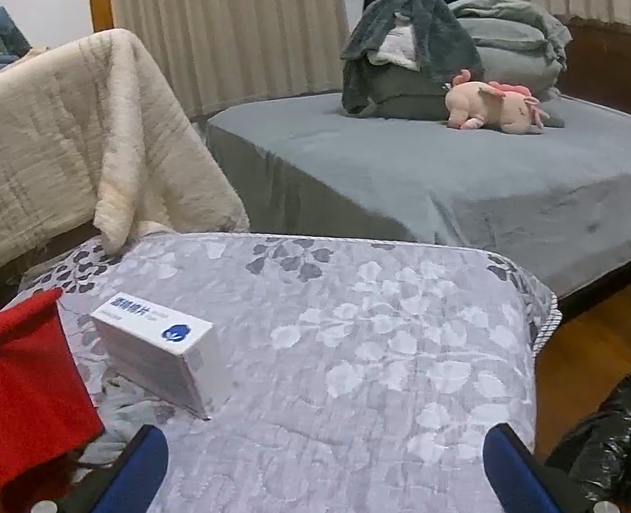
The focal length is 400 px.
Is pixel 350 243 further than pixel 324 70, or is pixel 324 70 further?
pixel 324 70

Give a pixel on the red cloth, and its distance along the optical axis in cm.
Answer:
(15, 409), 13.8 cm

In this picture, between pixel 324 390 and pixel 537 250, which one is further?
pixel 537 250

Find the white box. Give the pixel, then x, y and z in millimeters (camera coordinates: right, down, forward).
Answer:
(164,354), at (-88, 54, 212)

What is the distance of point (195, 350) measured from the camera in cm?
21.1

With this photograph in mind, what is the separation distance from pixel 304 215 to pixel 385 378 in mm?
758

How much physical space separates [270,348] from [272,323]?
0.090 ft

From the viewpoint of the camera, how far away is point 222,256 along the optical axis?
0.404 m

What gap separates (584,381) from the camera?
777 millimetres

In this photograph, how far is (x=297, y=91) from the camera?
2535 millimetres

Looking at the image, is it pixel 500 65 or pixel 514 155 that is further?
pixel 500 65

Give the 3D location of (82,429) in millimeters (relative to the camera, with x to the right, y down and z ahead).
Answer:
(-118, 81, 160)

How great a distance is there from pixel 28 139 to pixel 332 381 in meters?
0.518

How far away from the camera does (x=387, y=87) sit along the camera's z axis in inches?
53.29

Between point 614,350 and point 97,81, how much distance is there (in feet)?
4.198

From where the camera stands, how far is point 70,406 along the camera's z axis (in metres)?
0.158

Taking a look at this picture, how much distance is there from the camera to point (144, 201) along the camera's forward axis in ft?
1.805

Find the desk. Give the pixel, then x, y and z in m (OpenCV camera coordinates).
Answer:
[325,480], at (0.005, 0.114, 0.179)

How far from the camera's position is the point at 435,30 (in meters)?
1.167

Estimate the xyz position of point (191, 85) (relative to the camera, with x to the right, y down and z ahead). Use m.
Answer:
(-0.761, -1.091, 2.234)
